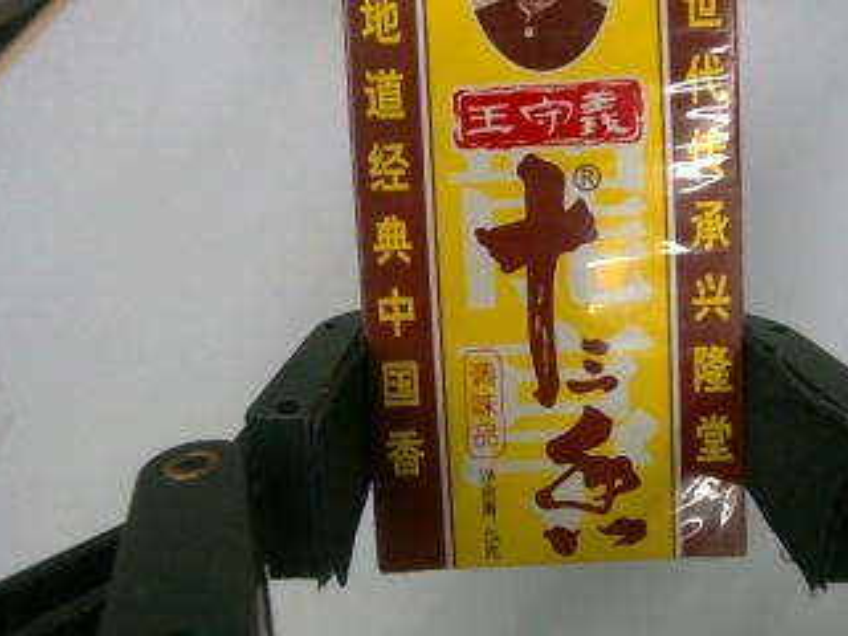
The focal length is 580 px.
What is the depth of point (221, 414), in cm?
20.0
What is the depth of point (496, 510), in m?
0.082
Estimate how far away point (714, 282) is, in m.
0.079
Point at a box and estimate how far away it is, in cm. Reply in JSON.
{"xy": [544, 109], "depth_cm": 7.6}
